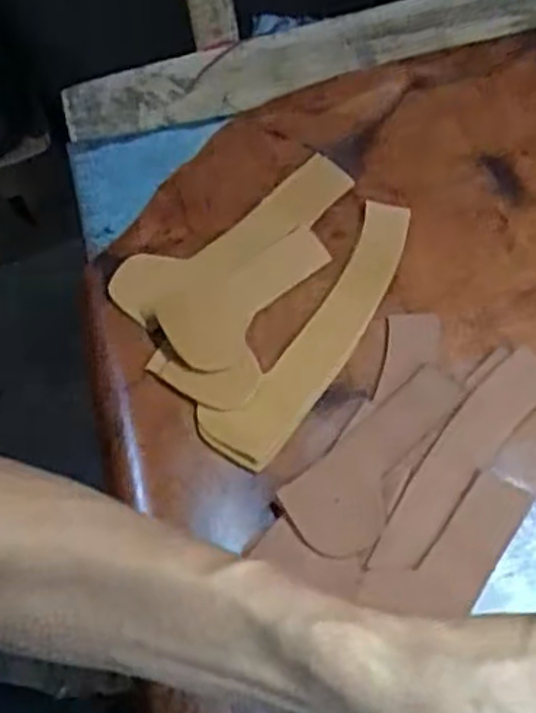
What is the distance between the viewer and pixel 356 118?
637 millimetres

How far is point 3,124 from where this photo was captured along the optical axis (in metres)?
1.434

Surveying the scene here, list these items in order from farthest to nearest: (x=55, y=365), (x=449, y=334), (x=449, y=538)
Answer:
(x=55, y=365), (x=449, y=334), (x=449, y=538)

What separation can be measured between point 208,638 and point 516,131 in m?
0.481

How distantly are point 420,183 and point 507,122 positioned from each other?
92 mm

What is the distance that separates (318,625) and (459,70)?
1.661 ft

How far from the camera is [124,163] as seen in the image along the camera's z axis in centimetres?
62.9

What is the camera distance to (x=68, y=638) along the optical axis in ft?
1.070

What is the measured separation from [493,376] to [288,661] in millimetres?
290

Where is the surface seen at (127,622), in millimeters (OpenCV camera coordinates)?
(-52, 97, 315)

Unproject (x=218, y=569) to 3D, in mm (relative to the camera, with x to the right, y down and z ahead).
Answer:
(-18, 74, 302)

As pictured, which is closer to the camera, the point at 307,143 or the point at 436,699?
the point at 436,699

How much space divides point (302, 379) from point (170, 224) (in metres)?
0.156

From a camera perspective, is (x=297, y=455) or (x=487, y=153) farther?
(x=487, y=153)

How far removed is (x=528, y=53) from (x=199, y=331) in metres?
0.357

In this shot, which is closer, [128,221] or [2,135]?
[128,221]

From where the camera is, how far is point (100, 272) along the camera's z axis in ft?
1.919

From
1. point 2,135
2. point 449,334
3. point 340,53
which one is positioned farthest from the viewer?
point 2,135

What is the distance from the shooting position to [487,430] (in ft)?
1.703

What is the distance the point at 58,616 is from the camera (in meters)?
0.324

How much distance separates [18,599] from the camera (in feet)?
1.070

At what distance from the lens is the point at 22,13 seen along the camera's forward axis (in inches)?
55.67

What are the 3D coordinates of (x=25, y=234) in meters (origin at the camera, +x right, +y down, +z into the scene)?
(-0.493, -0.248, 1.657)
